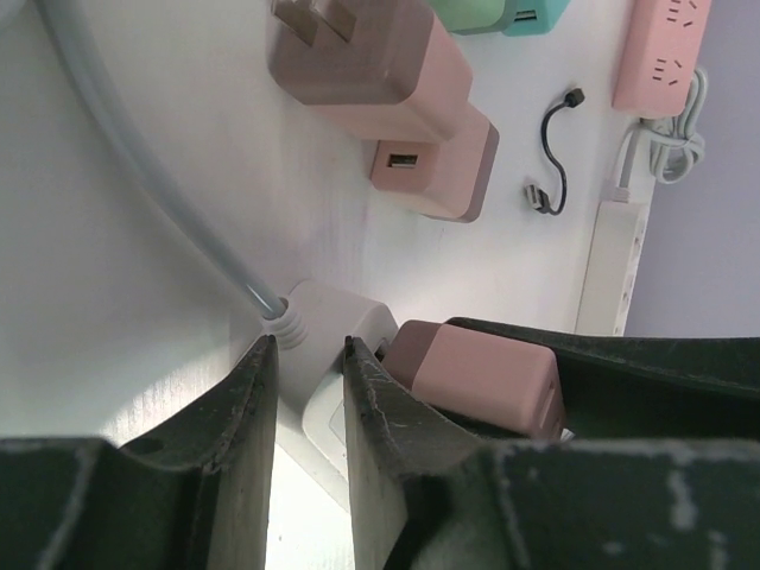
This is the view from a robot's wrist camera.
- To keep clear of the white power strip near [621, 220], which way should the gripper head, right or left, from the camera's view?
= left
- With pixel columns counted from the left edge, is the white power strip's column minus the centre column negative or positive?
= positive
